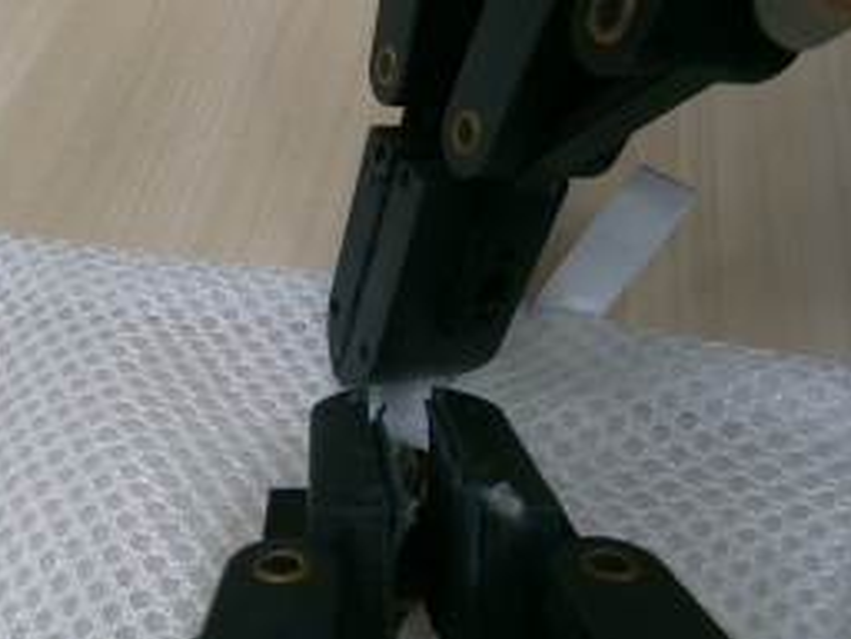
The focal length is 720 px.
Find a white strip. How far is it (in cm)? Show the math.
Position in the image: (639, 221)
Opposite edges: (567, 308), (671, 178)
Size in pixels = sqrt((671 - 567)^2 + (308 - 178)^2) = 166 px
Real size ≈ 2.8 cm
Distance = focal length * real size / size in pixels = 720 * 2.8 / 166 = 12.1 cm
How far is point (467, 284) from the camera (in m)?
0.10
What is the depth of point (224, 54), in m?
0.17
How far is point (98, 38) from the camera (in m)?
0.18
